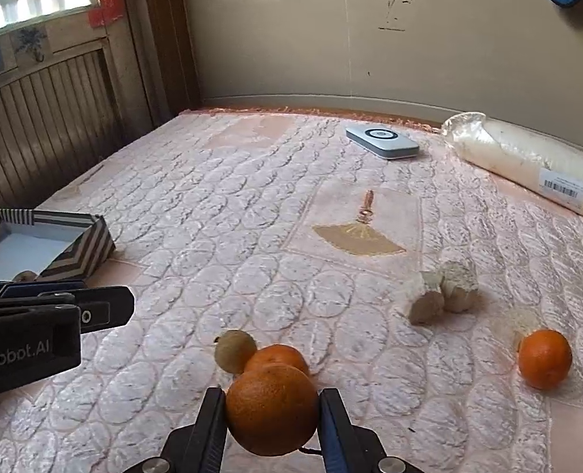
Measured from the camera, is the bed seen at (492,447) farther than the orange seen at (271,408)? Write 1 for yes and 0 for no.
1
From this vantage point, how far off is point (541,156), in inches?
approximately 12.3 in
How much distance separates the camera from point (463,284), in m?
approximately 0.203 m
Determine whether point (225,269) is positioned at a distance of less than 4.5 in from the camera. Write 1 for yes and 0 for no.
0
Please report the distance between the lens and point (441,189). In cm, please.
approximately 34.7 cm
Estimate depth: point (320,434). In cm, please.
approximately 10.1 cm
